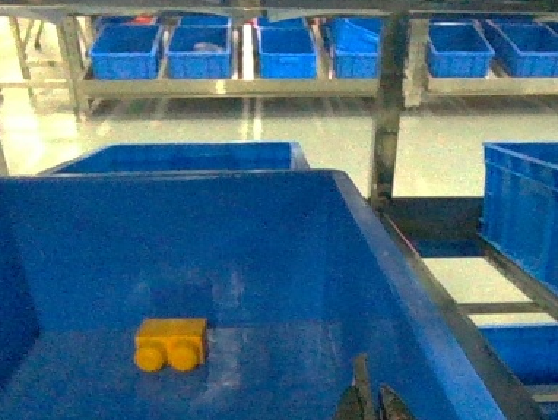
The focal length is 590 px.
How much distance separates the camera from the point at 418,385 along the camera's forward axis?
0.258 m

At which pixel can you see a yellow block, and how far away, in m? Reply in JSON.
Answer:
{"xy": [171, 344], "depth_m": 0.552}

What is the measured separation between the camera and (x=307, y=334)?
1.989 feet

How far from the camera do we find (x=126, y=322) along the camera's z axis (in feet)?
2.067

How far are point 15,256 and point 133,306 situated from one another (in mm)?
125

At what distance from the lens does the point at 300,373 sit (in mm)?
539

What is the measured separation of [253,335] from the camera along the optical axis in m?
0.609

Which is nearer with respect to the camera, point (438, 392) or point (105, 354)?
point (438, 392)

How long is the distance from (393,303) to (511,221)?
0.663m

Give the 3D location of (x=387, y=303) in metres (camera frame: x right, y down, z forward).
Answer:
(0.062, 0.053, 0.327)

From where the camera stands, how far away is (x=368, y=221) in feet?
1.447

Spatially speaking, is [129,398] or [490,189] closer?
[129,398]

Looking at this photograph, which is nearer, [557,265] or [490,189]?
[557,265]

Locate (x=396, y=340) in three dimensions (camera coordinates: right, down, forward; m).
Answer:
(0.063, 0.069, 0.304)

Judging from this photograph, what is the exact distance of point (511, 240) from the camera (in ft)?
2.956

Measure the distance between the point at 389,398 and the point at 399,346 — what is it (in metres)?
0.214

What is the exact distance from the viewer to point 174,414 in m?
0.492

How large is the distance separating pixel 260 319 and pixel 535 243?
43.3 centimetres
